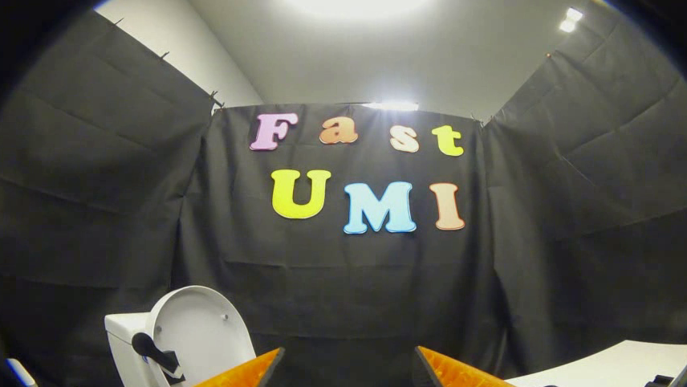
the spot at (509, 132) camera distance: 1297 millimetres
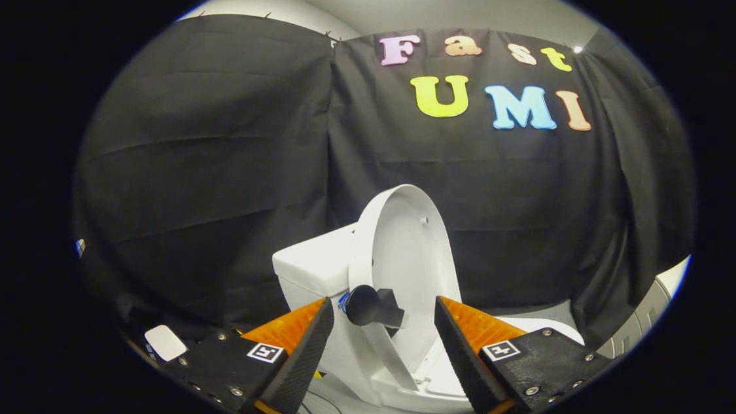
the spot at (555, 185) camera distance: 773 millimetres
